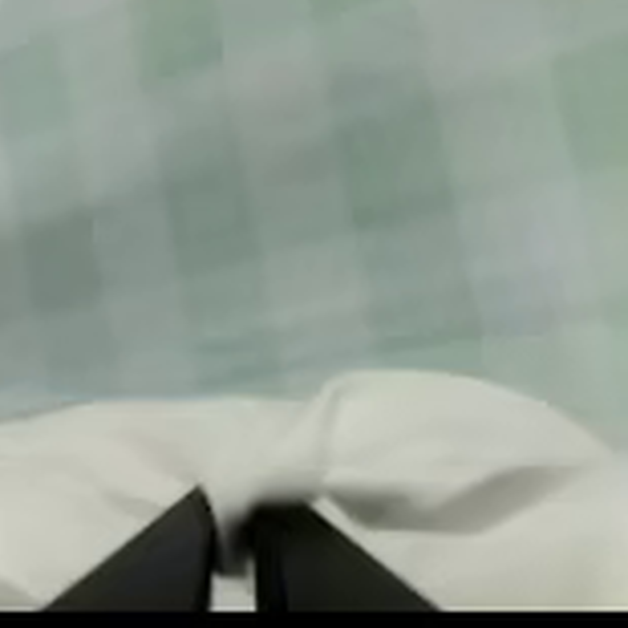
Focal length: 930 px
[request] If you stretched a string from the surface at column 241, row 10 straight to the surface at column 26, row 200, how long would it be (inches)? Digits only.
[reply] 5.3
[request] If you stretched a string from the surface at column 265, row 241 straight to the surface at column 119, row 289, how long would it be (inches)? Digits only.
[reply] 3.0
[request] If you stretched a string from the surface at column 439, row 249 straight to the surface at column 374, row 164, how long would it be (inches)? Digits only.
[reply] 1.7
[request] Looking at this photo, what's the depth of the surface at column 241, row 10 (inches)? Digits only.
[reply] 15.0
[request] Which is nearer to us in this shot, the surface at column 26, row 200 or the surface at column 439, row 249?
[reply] surface at column 439, row 249
